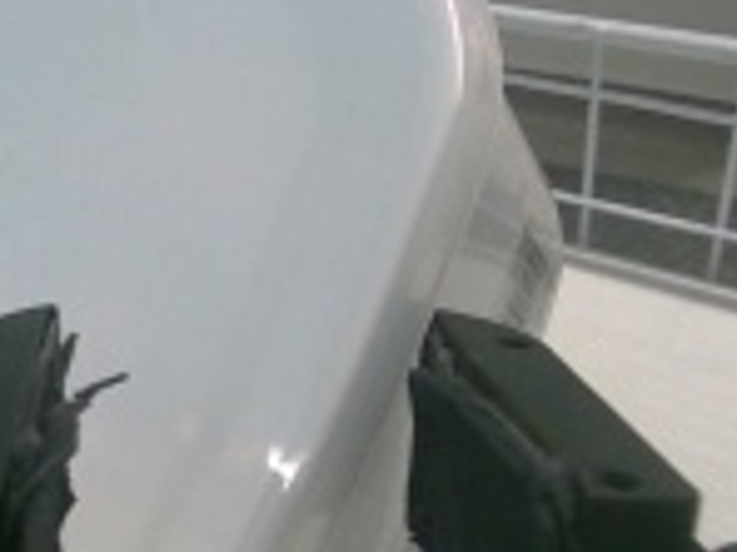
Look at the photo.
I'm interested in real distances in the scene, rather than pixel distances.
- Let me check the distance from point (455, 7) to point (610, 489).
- around 6.5 cm
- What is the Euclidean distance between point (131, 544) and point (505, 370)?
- around 4.4 cm
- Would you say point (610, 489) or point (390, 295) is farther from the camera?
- point (390, 295)
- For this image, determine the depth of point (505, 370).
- around 9.2 cm
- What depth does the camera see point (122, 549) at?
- around 10.9 cm
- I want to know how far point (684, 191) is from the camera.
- around 168.8 cm
